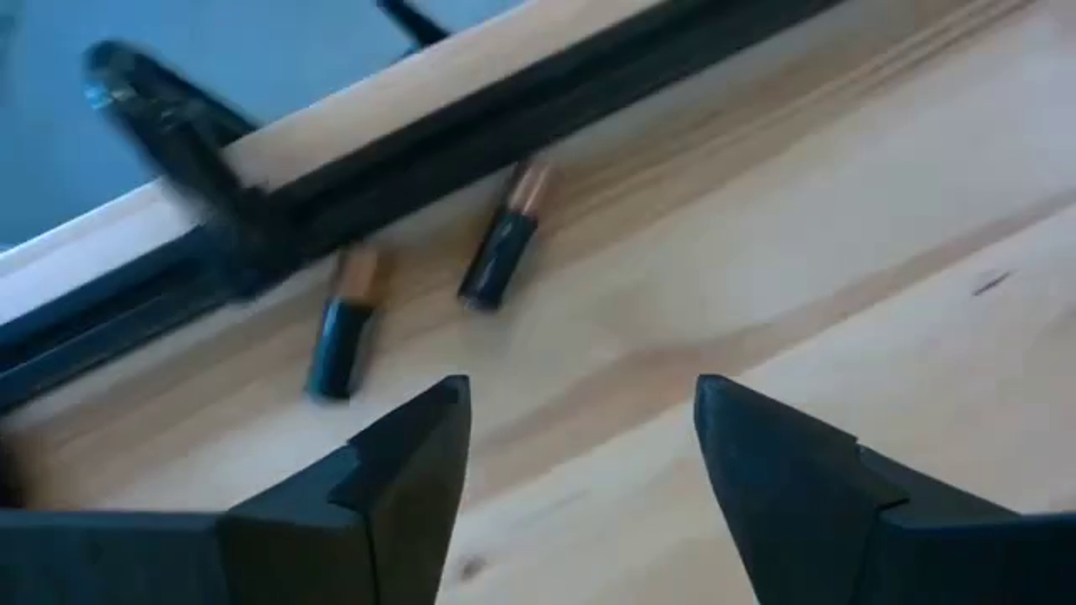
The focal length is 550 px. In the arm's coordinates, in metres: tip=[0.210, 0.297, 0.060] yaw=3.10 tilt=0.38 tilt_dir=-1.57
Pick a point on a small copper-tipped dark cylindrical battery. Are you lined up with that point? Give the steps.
Small copper-tipped dark cylindrical battery: at (513, 226)
Where the gripper would land: (577, 372)
Gap right in the picture ≈ -0.020 m
Gap up in the picture ≈ 0.045 m
Picture right, in the arm's axes = (cos(yaw), sin(yaw)) = (cos(3.10), sin(3.10)) = (-0.999, 0.042)
Picture up, in the arm's axes = (-sin(yaw), cos(yaw)) = (-0.042, -0.999)
Move = gap right × picture right + gap up × picture up = -0.020 × (-0.999, 0.042) + 0.045 × (-0.042, -0.999) = (0.018, -0.046) m
Target = tip + move = (0.210, 0.297) + (0.018, -0.046) = (0.228, 0.251) m
Length of the move = √(0.018² + (-0.046)²) = 0.049 m
Lined up (within 0.02 m)? 0.049 ≥ 0.02, so no
